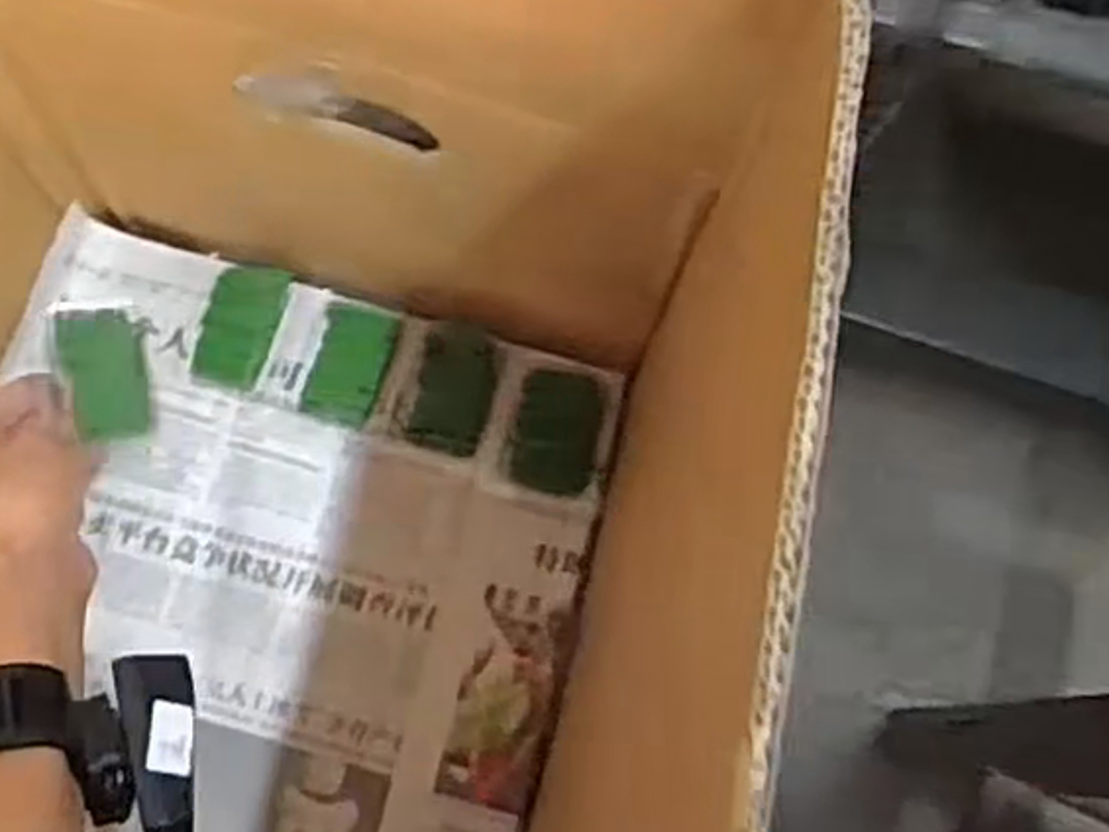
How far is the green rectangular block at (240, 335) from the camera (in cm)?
69.8
